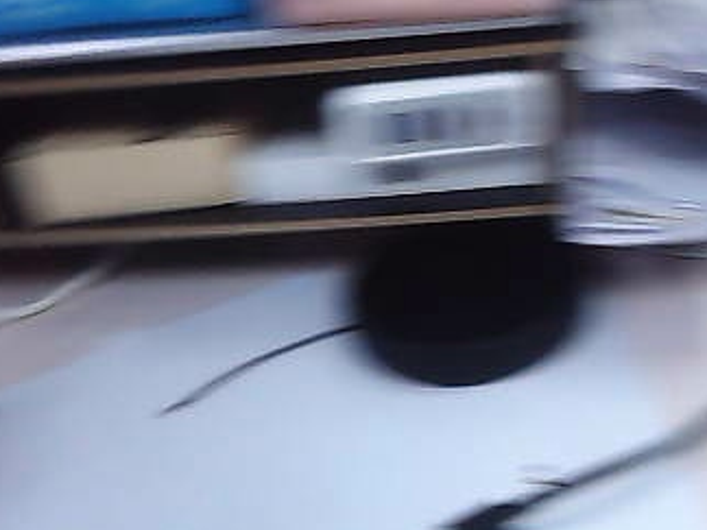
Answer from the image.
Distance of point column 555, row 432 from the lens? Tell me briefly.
I'd say 32.9 centimeters.
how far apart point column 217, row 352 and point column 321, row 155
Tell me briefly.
It comes to 9.0 centimeters.
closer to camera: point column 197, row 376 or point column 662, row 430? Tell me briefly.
It's point column 662, row 430.
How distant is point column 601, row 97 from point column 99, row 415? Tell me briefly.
22.6 centimeters
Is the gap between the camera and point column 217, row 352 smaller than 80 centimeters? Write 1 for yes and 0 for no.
1
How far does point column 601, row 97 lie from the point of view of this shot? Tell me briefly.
Somewhere near 37.5 centimeters.
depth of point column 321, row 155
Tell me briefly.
The depth is 40.7 centimeters.
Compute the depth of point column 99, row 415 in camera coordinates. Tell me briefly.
About 38.6 centimeters from the camera.
